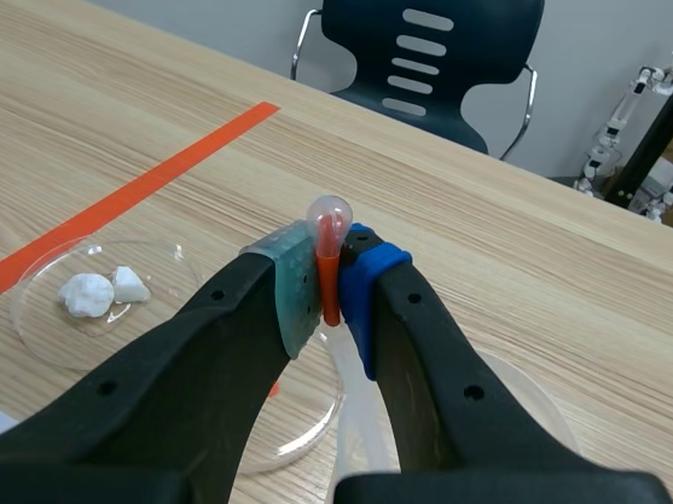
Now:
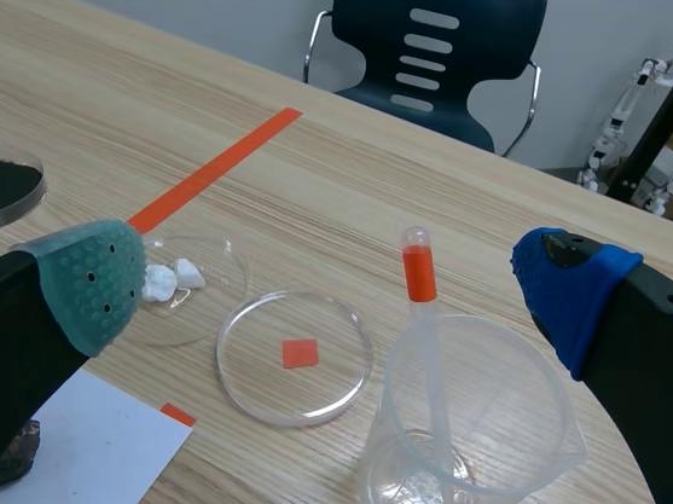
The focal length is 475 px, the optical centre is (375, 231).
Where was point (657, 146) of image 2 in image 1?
[654, 156]
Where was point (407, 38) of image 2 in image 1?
[400, 39]
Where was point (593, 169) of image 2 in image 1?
[589, 179]
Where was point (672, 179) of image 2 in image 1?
[668, 190]
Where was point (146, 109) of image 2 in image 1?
[105, 99]
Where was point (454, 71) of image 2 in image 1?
[448, 75]
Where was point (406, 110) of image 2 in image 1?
[398, 114]
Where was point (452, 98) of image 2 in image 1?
[445, 102]
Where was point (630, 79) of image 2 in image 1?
[626, 87]
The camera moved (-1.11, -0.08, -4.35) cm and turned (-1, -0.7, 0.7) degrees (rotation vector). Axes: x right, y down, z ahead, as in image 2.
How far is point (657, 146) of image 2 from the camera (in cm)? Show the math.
In image 1: (654, 156)
Lens distortion: small
Corrected for the turn = (654, 156) rotated by (1, 0.7, -0.7) degrees = (662, 143)
Parallax in x = 662 - 657 = 5 px, too small to triangulate
Depth ≈ 161.1 cm
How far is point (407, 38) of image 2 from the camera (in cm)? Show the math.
In image 1: (400, 39)
Lens distortion: small
Corrected for the turn = (400, 39) rotated by (1, 0.7, -0.7) degrees = (404, 29)
Parallax in y = 29 - 38 = -9 px, too small to triangulate
Depth ≈ 110.1 cm
